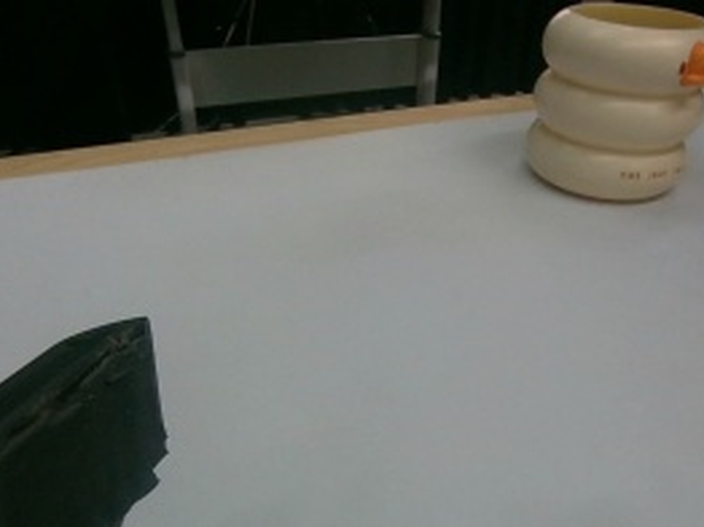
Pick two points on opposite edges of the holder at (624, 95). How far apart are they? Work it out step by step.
True span ≈ 9.8 cm
Edges: (535, 88), (702, 115)
Span in the image = sqrt((702 - 535)^2 + (115 - 88)^2) = 169 px
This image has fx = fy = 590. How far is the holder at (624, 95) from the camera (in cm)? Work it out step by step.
Depth = focal length * true span / span in the image = 590 * 9.8 / 169 = 34.2 cm
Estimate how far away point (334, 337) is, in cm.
25.2
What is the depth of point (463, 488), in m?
0.19
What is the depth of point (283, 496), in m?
0.19
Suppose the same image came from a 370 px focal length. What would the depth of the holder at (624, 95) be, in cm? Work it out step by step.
Depth = focal length * true span / span in the image = 370 * 9.8 / 169 = 21.5 cm
